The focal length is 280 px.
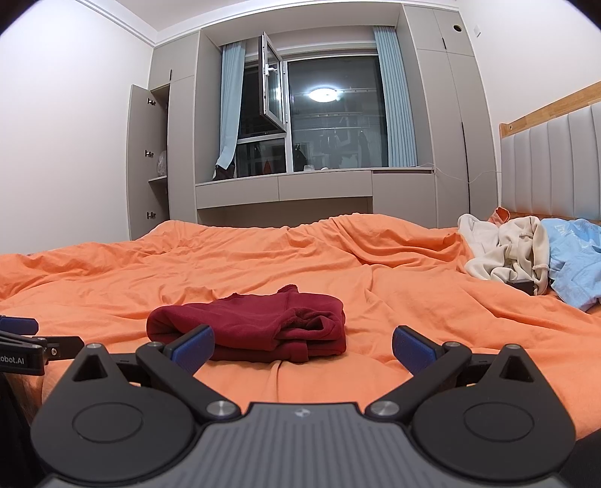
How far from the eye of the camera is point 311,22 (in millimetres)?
1903

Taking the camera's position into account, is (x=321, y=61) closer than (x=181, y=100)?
No

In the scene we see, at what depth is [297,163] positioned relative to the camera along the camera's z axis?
2.663 metres

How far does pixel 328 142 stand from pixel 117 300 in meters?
2.589

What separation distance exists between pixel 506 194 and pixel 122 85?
291.1cm

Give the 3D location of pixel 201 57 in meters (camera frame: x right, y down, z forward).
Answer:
(-0.931, -1.859, 1.911)

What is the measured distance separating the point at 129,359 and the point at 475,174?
7.231 ft

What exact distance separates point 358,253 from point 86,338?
0.850 metres

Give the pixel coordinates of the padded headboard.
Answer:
[548,169]

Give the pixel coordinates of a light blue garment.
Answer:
(574, 258)

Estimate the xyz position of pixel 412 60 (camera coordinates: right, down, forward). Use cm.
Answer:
(90.4, -165.9, 172.7)

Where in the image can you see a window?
(331, 120)

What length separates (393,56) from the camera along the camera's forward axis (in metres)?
1.998

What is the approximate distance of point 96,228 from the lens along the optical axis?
1611 mm

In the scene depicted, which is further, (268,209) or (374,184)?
(268,209)

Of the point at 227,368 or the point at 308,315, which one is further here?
the point at 308,315

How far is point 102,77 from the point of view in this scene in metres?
1.392

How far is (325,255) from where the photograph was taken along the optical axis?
98.7cm

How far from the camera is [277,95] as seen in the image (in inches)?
91.94

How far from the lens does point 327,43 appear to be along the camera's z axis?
86.42 inches
